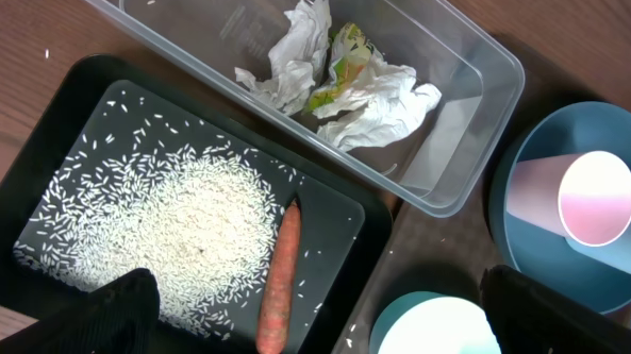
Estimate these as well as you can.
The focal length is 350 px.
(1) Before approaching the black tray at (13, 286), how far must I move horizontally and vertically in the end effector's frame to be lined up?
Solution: 23 centimeters left and 12 centimeters down
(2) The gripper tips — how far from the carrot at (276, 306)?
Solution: 21 centimeters
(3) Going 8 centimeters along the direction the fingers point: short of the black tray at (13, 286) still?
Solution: yes
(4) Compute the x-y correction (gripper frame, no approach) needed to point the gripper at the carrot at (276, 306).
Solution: 3 centimeters left and 16 centimeters down
